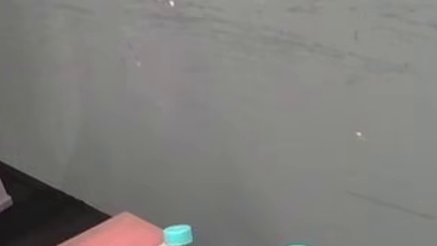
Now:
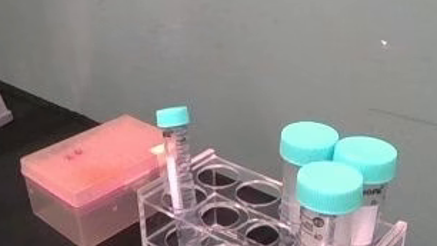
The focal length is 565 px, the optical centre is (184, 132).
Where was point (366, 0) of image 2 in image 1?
[342, 96]
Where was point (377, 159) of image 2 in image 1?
out of view
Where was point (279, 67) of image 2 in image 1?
[261, 149]
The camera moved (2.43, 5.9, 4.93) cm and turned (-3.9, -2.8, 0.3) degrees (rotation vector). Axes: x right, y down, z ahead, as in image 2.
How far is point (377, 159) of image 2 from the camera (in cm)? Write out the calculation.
Match in image 1: out of view, so can't triangulate
Estimated depth ≈ 30.2 cm
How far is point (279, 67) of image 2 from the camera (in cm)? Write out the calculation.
Match in image 1: (261, 149)
Lens distortion: small
Without the rotation = (261, 149) rotated by (3.9, 2.8, -0.3) degrees = (289, 110)
Parallax in y = 110 − 67 = 43 px
Pixels from centre = 110 − 132 = -22 px
Depth = (focal length × move down − pixels from centre × move ahead) / parallax = (565 × 5.9 − (-22) × 4.93) / 43 = (3333.5 − (-108.46)) / 43 = 3441.96 / 43 = 80.0 cm
